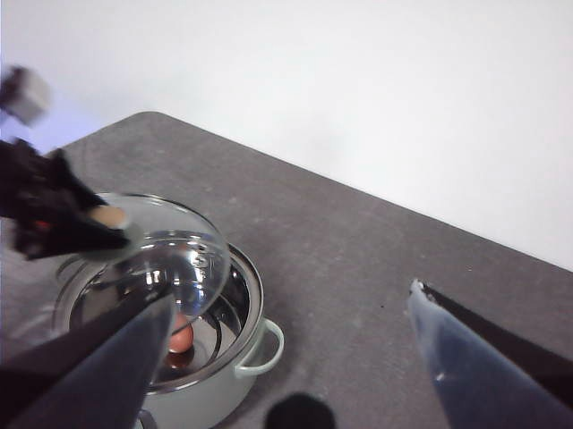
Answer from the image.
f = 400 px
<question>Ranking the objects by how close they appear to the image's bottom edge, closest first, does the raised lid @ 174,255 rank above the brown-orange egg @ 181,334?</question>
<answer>no</answer>
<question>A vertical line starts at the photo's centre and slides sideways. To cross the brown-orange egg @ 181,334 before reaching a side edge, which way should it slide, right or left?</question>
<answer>left</answer>
